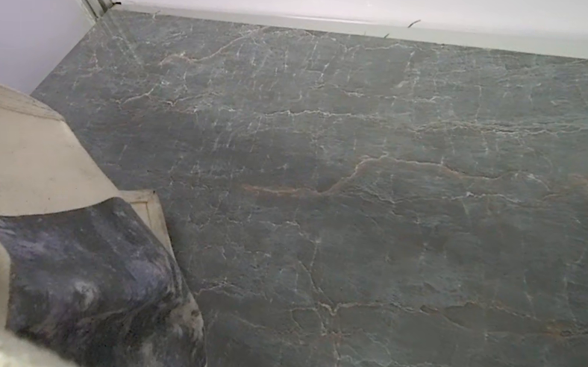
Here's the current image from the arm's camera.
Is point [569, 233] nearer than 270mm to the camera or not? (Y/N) N.
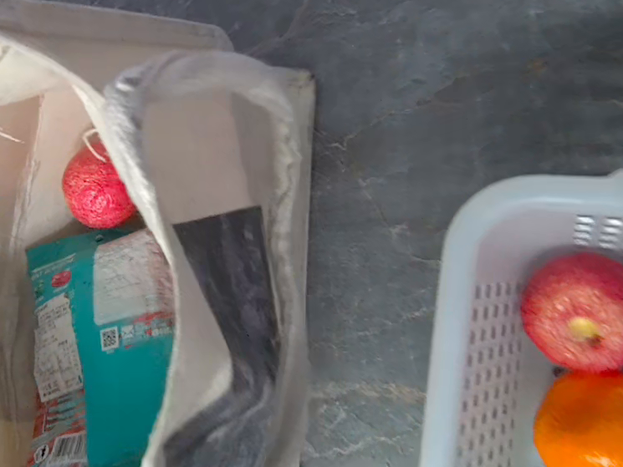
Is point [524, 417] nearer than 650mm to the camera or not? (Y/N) Y.
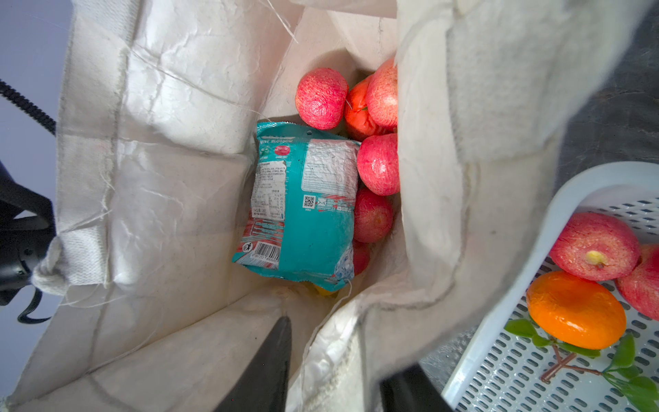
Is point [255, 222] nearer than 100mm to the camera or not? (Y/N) N.
